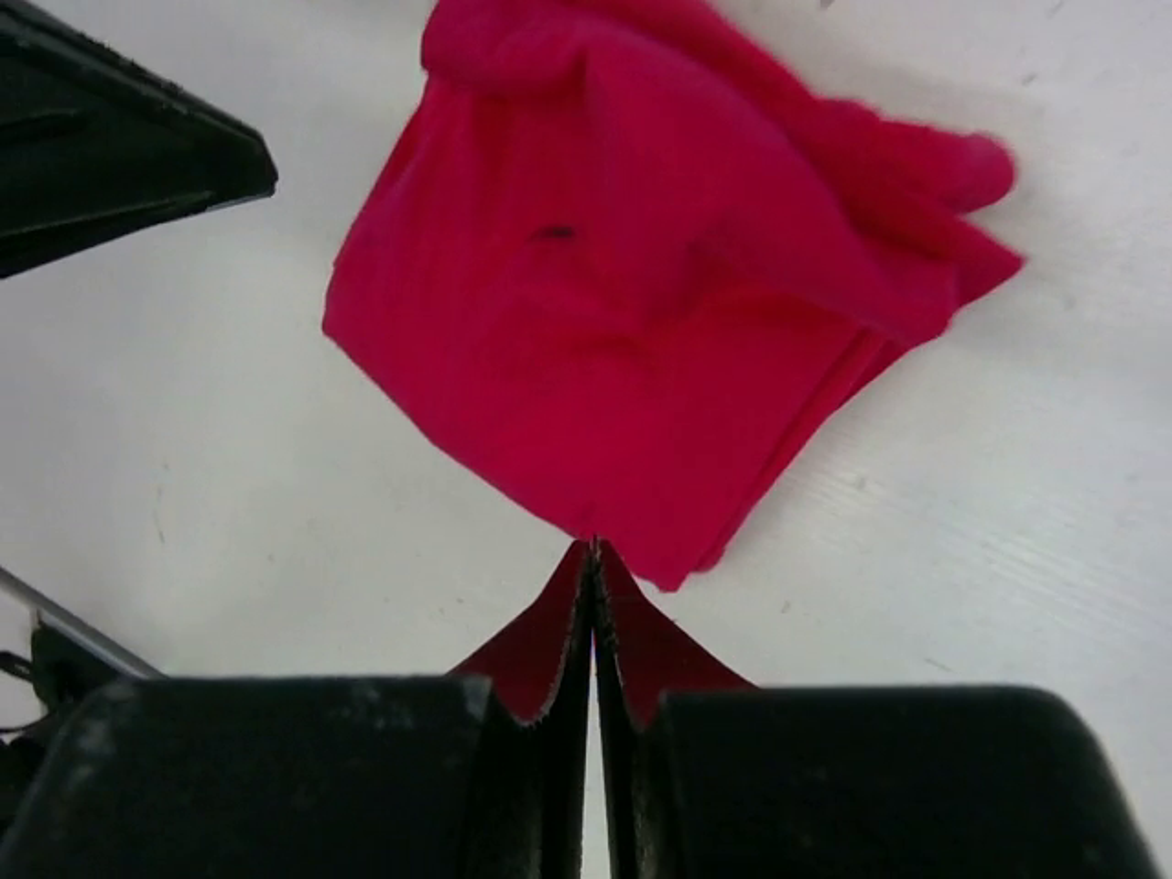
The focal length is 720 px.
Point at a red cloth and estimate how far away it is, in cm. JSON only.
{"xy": [629, 257], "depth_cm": 25.1}
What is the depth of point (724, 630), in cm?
32.8
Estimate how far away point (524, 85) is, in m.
0.225
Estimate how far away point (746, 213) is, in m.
0.206
